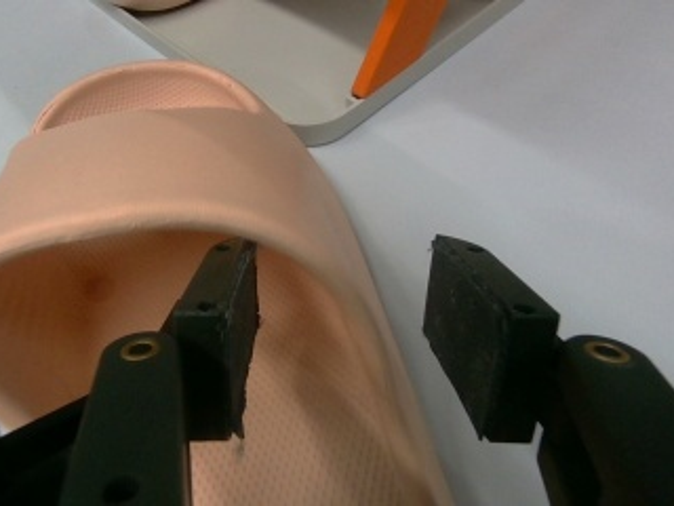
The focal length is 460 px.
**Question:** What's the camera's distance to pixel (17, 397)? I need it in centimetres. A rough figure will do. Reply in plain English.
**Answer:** In camera coordinates, pixel (17, 397) has a depth of 10 centimetres.

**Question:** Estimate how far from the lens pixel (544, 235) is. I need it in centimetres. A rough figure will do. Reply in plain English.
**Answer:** The distance from the camera to pixel (544, 235) is 17 centimetres.

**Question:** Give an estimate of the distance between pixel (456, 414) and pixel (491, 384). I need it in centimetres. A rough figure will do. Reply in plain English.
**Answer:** A straight line from pixel (456, 414) to pixel (491, 384) would be 7 centimetres long.

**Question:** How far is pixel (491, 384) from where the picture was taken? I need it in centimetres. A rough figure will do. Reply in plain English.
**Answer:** From where the picture was taken, pixel (491, 384) is about 8 centimetres away.

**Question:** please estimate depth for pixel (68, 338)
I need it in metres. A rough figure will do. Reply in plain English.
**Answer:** Measured from the camera, pixel (68, 338) is 0.14 metres away.

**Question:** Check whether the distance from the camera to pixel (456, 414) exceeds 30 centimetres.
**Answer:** no

